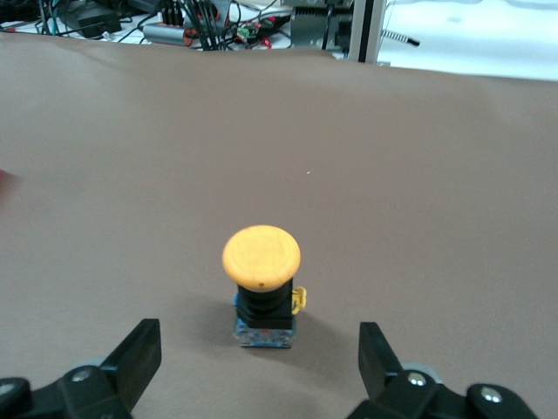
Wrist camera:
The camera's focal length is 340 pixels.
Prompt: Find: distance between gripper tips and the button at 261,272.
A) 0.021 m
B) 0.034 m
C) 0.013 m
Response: B) 0.034 m

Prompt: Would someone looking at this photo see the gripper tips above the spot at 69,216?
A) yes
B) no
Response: B) no

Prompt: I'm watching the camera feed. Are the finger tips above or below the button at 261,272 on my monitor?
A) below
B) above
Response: A) below

